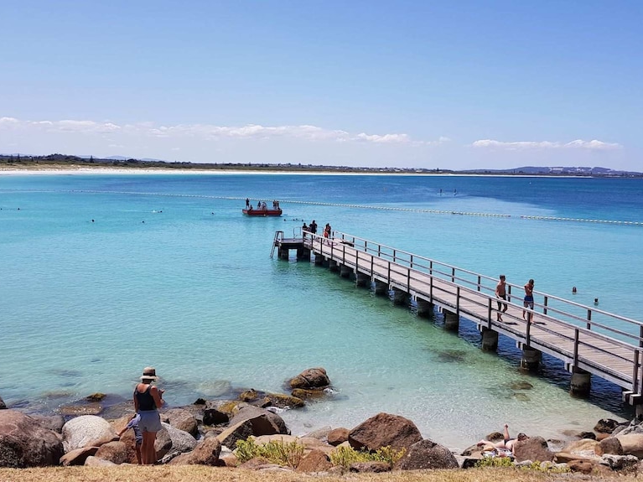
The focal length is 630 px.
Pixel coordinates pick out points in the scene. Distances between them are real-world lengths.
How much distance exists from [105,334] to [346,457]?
13.7m

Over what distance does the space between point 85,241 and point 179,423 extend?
35840mm

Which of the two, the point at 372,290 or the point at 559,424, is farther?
the point at 372,290

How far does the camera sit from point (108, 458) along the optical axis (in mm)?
10242

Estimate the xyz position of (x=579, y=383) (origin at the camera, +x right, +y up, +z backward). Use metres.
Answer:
(6.52, -3.60, -15.79)

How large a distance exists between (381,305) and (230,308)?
20.6 ft

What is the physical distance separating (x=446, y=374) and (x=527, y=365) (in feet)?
7.69

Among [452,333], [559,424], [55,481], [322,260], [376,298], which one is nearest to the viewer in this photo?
[55,481]

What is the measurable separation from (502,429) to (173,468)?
7994 millimetres

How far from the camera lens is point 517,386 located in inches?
654

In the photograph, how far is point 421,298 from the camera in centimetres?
2400

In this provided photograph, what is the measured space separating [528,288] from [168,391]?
422 inches

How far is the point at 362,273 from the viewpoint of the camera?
30.0 metres

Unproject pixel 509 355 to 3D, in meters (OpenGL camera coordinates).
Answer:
(5.81, -3.53, -19.39)

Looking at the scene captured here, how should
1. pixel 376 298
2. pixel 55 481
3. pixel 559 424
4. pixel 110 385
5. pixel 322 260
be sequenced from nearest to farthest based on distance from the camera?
pixel 55 481
pixel 559 424
pixel 110 385
pixel 376 298
pixel 322 260

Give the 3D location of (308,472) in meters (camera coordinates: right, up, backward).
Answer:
(-0.20, -3.43, -9.34)

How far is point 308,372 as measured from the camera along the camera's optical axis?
16.8 metres

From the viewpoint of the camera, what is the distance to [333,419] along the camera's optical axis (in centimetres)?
1468

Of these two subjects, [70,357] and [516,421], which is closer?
[516,421]

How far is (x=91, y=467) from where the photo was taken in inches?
353

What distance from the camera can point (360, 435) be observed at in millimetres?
11658

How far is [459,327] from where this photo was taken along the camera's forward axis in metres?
22.8

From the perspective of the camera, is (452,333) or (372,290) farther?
(372,290)
